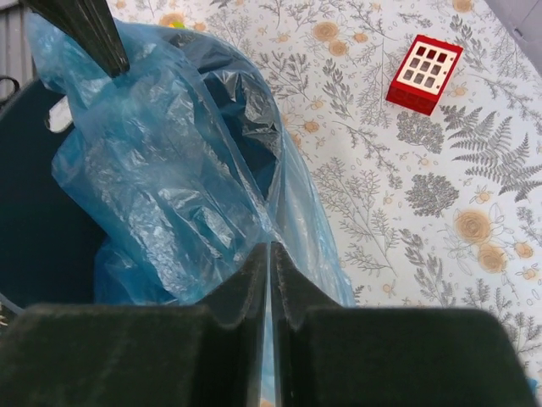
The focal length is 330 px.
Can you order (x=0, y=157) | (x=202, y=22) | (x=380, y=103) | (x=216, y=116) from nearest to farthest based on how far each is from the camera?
(x=216, y=116), (x=0, y=157), (x=380, y=103), (x=202, y=22)

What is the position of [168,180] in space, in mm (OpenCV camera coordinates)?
(-50, -13, 160)

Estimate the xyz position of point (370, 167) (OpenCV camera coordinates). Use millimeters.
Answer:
(129, -52, 433)

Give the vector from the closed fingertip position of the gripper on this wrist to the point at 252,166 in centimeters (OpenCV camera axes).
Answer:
(-0.9, -4.1, 2.9)

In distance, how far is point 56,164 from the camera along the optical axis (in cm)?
17.0

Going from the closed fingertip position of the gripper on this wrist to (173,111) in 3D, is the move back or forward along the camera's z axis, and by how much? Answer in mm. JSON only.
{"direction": "forward", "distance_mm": 22}

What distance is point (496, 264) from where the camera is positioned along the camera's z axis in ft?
1.23

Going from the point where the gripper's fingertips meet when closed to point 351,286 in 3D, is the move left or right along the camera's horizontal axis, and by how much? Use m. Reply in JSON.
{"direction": "right", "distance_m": 0.093}

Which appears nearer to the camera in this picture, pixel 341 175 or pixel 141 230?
pixel 141 230

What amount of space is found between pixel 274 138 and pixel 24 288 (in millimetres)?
164

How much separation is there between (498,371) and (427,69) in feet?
1.59

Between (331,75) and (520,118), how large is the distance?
0.26 meters

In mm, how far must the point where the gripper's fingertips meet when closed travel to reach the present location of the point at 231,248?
17

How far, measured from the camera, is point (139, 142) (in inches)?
6.50

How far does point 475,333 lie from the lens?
0.03 metres

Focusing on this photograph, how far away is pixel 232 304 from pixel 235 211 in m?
0.08

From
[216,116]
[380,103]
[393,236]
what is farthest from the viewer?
[380,103]

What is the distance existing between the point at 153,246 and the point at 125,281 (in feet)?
0.09

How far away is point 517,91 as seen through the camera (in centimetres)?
44.4

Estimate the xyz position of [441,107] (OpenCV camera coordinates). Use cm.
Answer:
(23.2, -13.6, 45.0)

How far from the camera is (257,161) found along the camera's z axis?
0.18 m

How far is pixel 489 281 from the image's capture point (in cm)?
36.9

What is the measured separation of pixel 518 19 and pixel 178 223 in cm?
57.5

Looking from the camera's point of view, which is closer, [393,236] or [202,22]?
[393,236]

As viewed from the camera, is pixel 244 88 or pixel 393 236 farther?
pixel 393 236

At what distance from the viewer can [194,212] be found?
156mm

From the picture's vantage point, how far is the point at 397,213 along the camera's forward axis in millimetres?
408
